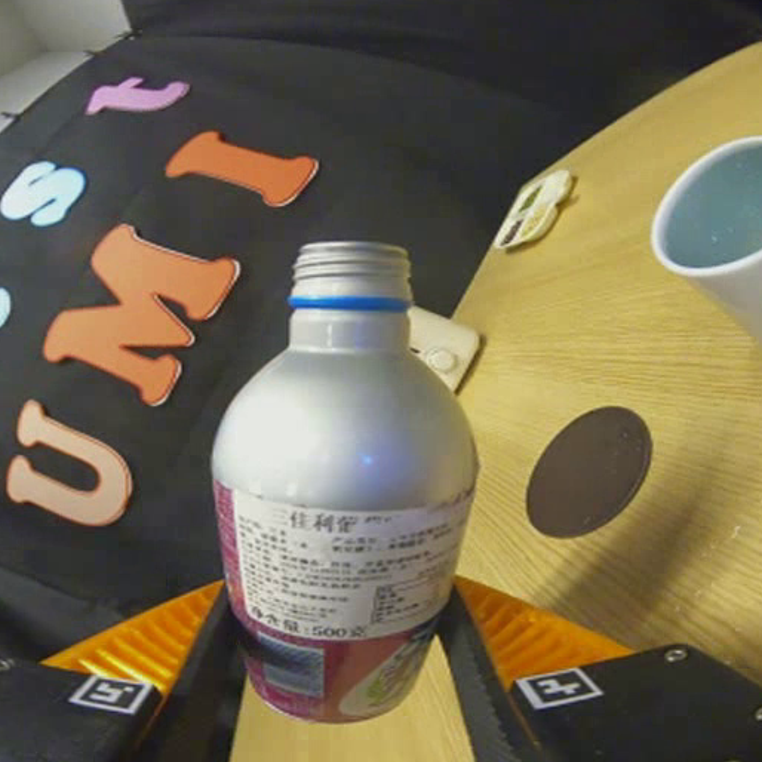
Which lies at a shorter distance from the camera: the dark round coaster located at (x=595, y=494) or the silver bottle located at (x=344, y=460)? the silver bottle
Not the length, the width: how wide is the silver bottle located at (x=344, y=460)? 6 cm
